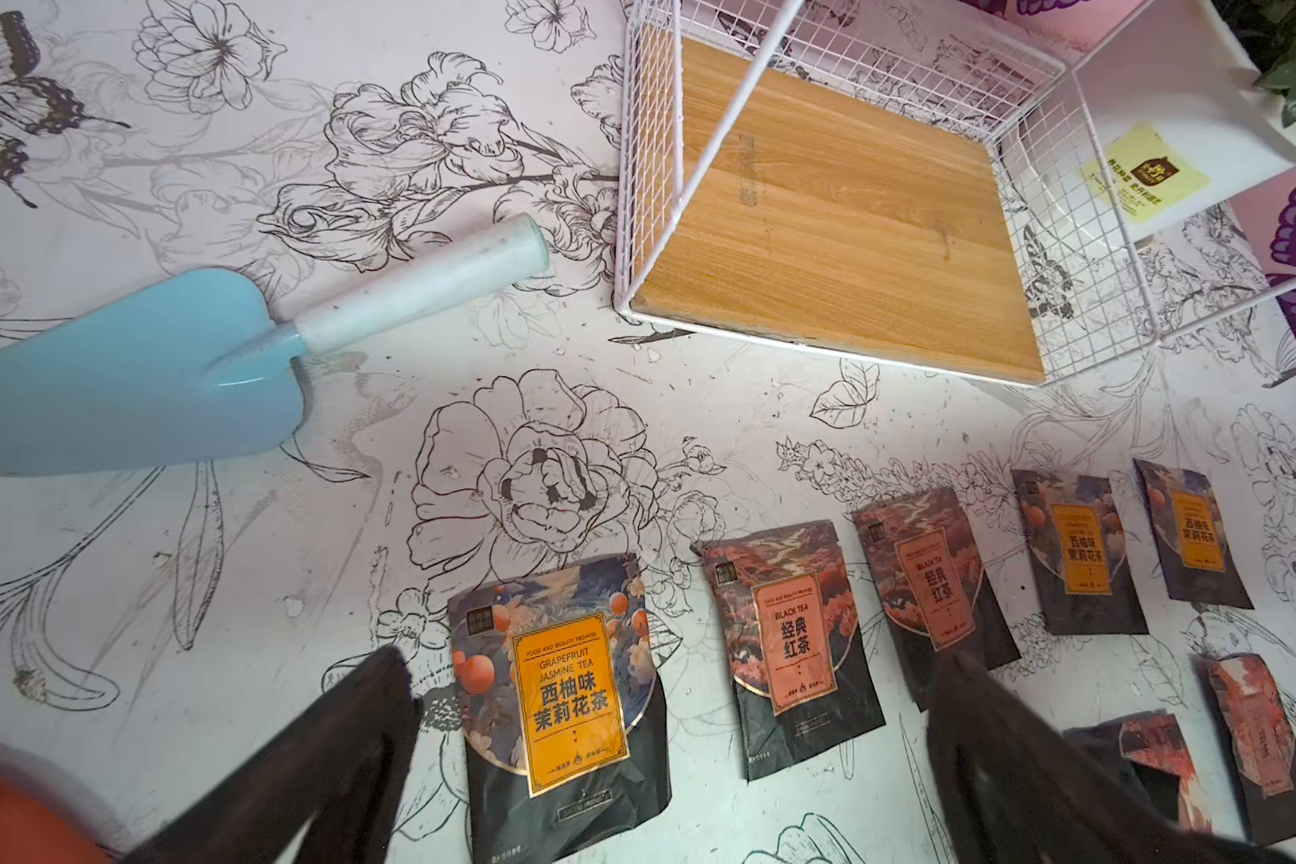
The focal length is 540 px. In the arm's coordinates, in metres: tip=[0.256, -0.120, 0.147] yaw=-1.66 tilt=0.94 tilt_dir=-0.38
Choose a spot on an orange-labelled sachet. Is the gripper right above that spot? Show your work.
Orange-labelled sachet: at (569, 702)
Where the gripper would land: (552, 655)
Gap right in the picture: about 0.007 m
Gap up in the picture: about -0.015 m
Picture right, in the arm's axes = (cos(yaw), sin(yaw)) = (cos(-1.66), sin(-1.66)) = (-0.089, -0.996)
Picture up, in the arm's axes = (-sin(yaw), cos(yaw)) = (0.996, -0.089)
Move = gap right * picture right + gap up * picture up = 0.007 * (-0.089, -0.996) + (-0.015) * (0.996, -0.089) = (-0.016, -0.006) m
Goal = tip + move = (0.256, -0.120) + (-0.016, -0.006) = (0.240, -0.126) m
Length of the move = sqrt((-0.016)^2 + (-0.006)^2) = 0.017 m
Lined up (within 0.02 m)? 0.017 < 0.02, so yes
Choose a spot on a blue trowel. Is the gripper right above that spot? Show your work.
Blue trowel: at (126, 371)
Where the gripper would land: (552, 655)
Gap right in the picture: about -0.156 m
Gap up in the picture: about 0.087 m
Picture right, in the arm's axes = (cos(yaw), sin(yaw)) = (cos(-1.66), sin(-1.66)) = (-0.089, -0.996)
Picture up, in the arm's axes = (-sin(yaw), cos(yaw)) = (0.996, -0.089)
Move = gap right * picture right + gap up * picture up = -0.156 * (-0.089, -0.996) + 0.087 * (0.996, -0.089) = (0.101, 0.148) m
Goal = tip + move = (0.256, -0.120) + (0.101, 0.148) = (0.357, 0.028) m
Length of the move = sqrt(0.101^2 + 0.148^2) = 0.179 m
Lined up (within 0.02 m)? 0.179 >= 0.02, so no
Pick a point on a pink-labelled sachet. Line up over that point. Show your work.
Pink-labelled sachet: at (793, 644)
Where the gripper would land: (552, 655)
Gap right in the picture: about 0.109 m
Gap up in the picture: about 0.002 m
Picture right, in the arm's axes = (cos(yaw), sin(yaw)) = (cos(-1.66), sin(-1.66)) = (-0.089, -0.996)
Picture up, in the arm's axes = (-sin(yaw), cos(yaw)) = (0.996, -0.089)
Move = gap right * picture right + gap up * picture up = 0.109 * (-0.089, -0.996) + 0.002 * (0.996, -0.089) = (-0.008, -0.109) m
Goal = tip + move = (0.256, -0.120) + (-0.008, -0.109) = (0.248, -0.229) m
Length of the move = sqrt((-0.008)^2 + (-0.109)^2) = 0.109 m
Lined up before moving (within 0.02 m)? 0.109 >= 0.02, so no
